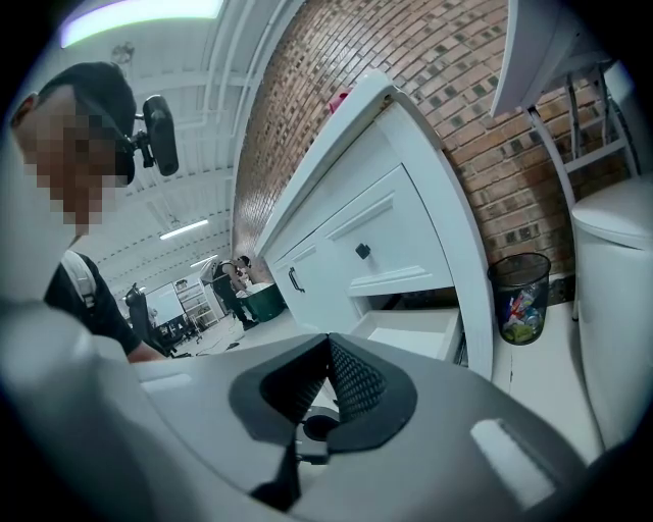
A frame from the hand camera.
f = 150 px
By my estimate, the point at x=244, y=203 is 245cm from the camera.
Between the point at x=347, y=183 and the point at x=347, y=280, the lens is nearest to the point at x=347, y=183.
A straight line from the point at x=318, y=267 to the point at x=251, y=330 would be 242cm long.
In camera coordinates, the point at x=457, y=313 has a depth of 25cm.
The distance from the camera to the point at x=196, y=245 is 398cm.
